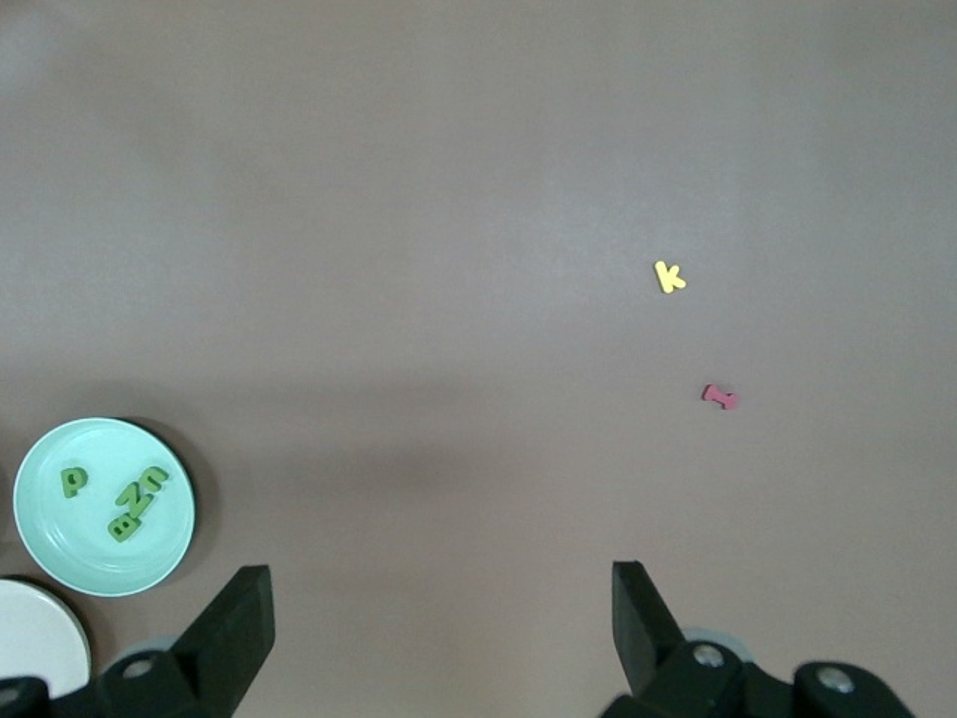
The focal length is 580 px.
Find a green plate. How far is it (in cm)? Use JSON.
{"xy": [90, 555], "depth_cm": 63.6}
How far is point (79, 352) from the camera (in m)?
0.628
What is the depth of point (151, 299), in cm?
61.9
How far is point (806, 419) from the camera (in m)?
0.600
